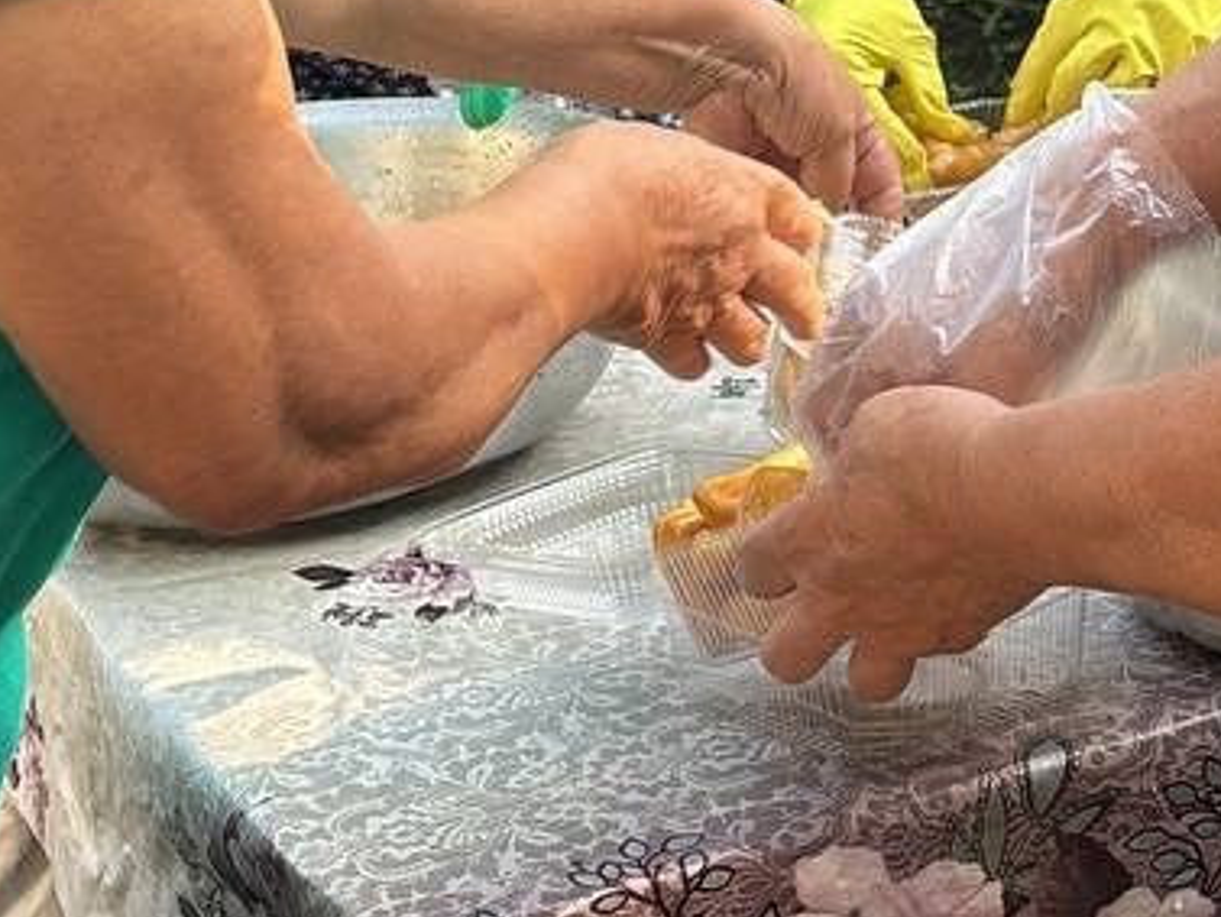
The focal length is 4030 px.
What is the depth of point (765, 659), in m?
1.660
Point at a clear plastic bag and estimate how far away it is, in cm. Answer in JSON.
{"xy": [1008, 312], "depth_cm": 168.7}
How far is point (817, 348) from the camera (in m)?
1.719
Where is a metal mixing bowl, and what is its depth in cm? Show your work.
Location: (432, 183)
Opposite edges: (380, 500), (458, 118)
Span in pixels = √((458 − 380)² + (500 − 118)²) = 390 px
True span ≈ 20.5 cm
Distance = focal length × true span / span in pixels = 4030 × 20.5 / 390 = 211.8 cm
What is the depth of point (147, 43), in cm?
134.5
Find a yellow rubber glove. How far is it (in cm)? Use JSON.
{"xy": [872, 11], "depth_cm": 223.2}
